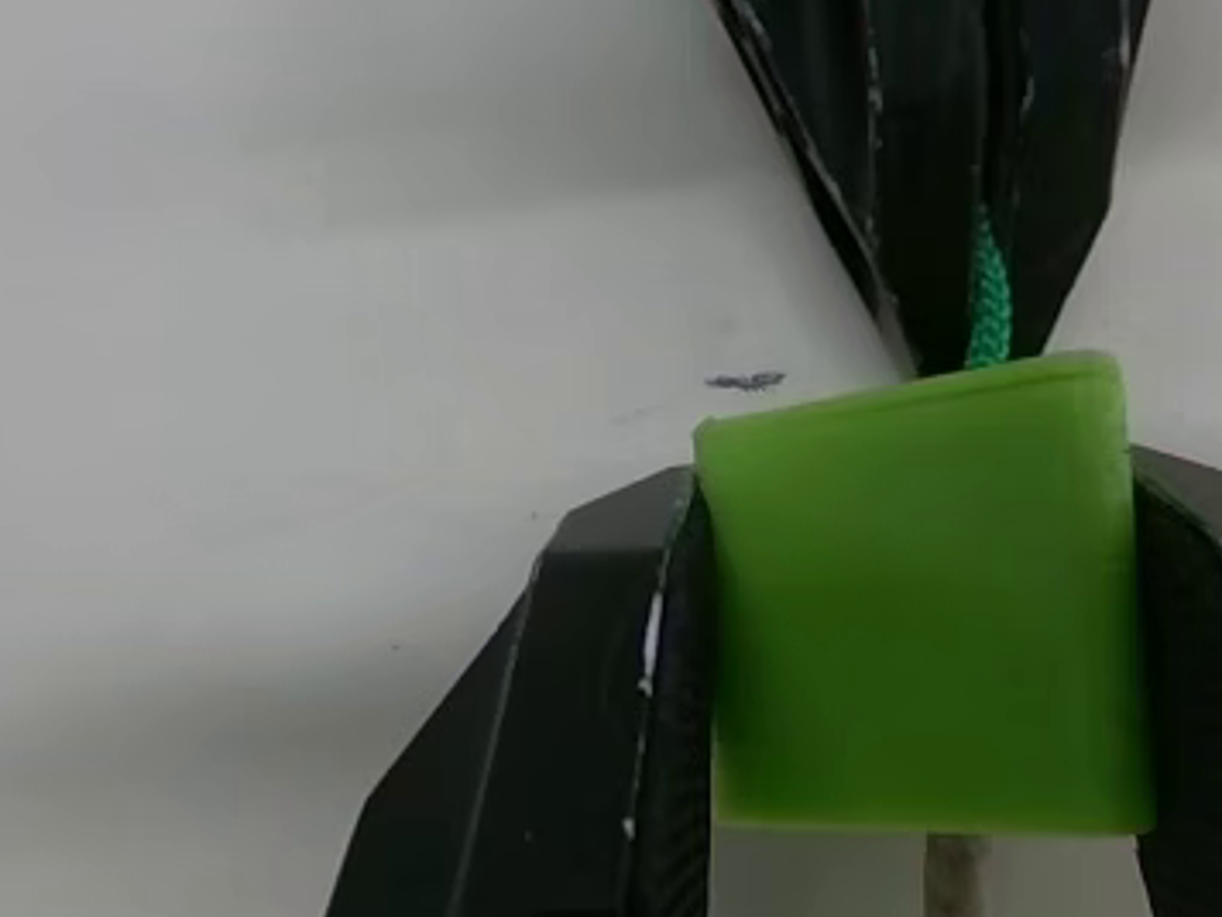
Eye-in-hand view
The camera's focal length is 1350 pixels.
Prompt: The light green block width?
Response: about 26mm

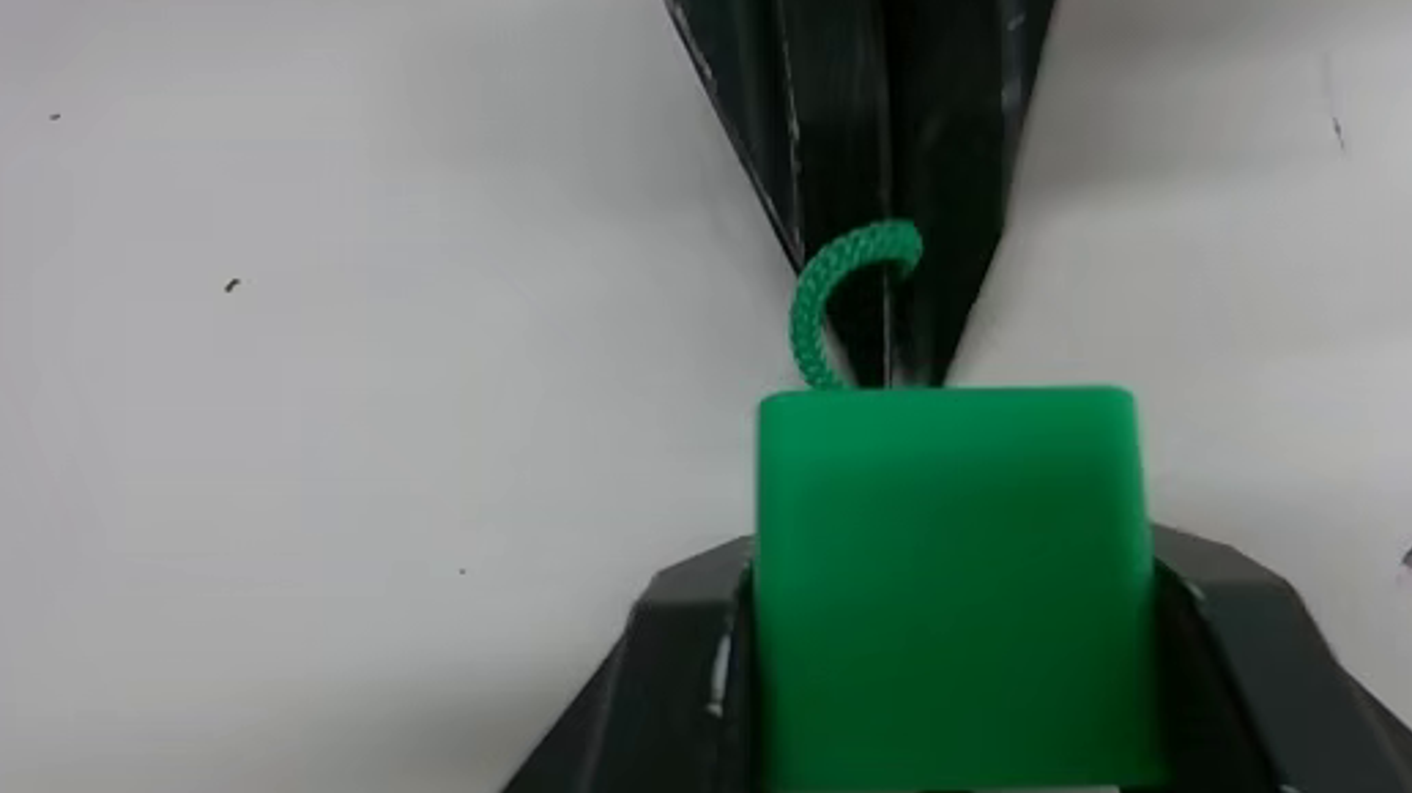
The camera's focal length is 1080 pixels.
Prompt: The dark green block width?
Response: about 28mm

